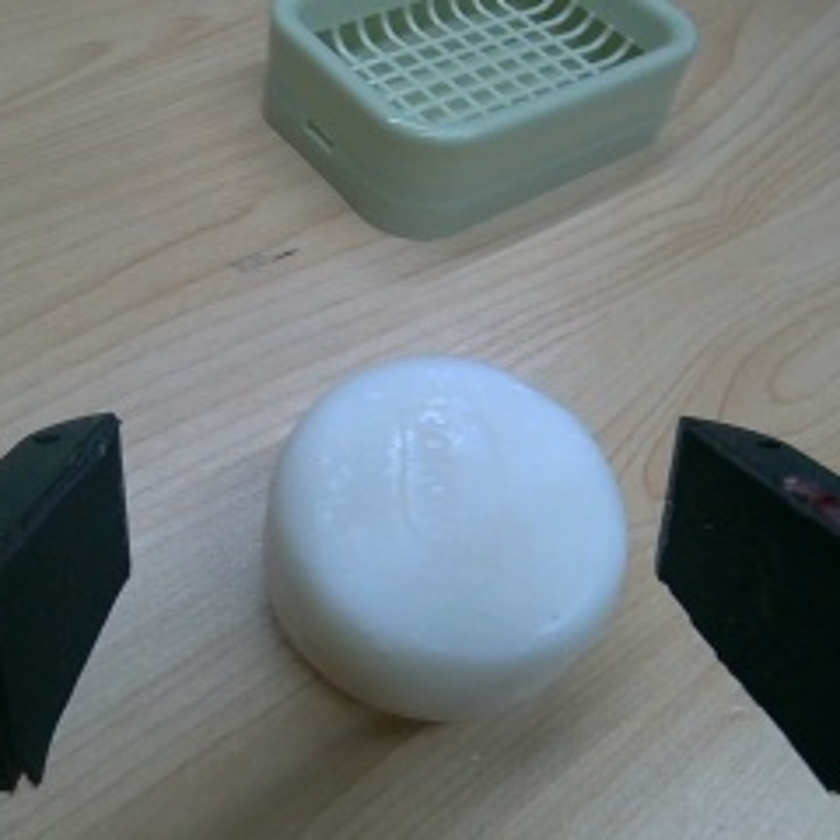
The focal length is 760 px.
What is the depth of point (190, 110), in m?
0.242
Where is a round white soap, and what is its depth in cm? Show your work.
Pixel: (442, 516)
Edges: (446, 358), (446, 719)
Size in the image = 719 - 358 = 361 px
True size ≈ 6.5 cm
Depth = focal length × true size / size in the image = 760 × 6.5 / 361 = 13.7 cm
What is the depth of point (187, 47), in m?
0.260
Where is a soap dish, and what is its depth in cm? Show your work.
Pixel: (449, 103)
Edges: (267, 119), (663, 119)
Size in the image = 663 - 267 = 396 px
True size ≈ 12.8 cm
Depth = focal length × true size / size in the image = 760 × 12.8 / 396 = 24.6 cm
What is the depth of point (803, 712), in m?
0.074
